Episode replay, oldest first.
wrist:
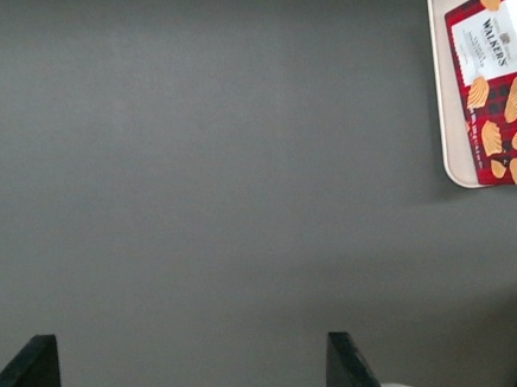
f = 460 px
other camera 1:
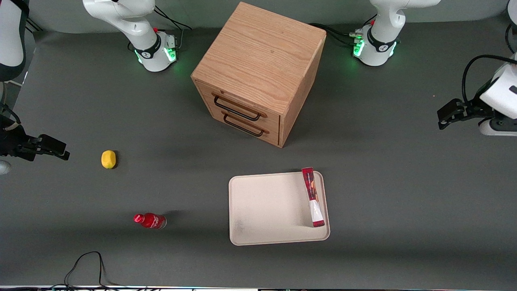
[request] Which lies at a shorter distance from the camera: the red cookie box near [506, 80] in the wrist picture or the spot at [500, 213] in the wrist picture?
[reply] That's the red cookie box near [506, 80] in the wrist picture.
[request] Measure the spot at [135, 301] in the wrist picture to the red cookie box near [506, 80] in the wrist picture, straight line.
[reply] ~20.2 in
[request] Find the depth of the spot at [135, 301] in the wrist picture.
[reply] About 23.7 in from the camera.
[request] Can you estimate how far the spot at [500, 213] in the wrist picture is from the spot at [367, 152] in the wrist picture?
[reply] That's roughly 7.3 in.
